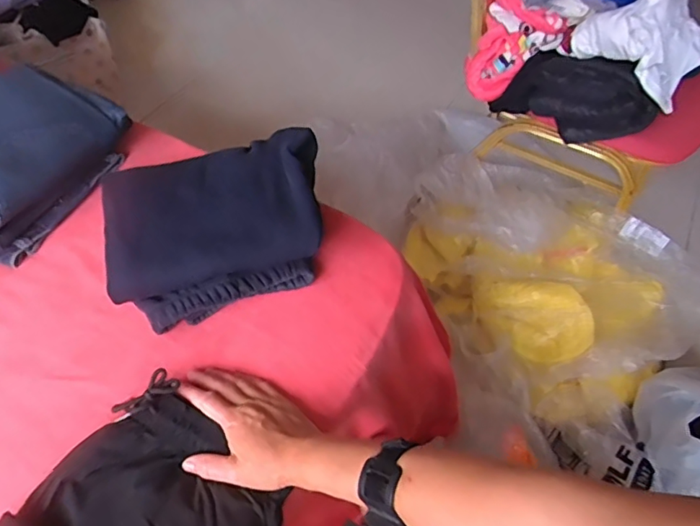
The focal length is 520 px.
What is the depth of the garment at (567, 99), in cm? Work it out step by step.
Edge pixels: (504, 90), (660, 112)
Real size ≈ 30.8 cm
Size in pixels = √((660 - 504)² + (112 - 90)²) = 158 px
Depth = focal length × real size / size in pixels = 520 × 30.8 / 158 = 101.4 cm
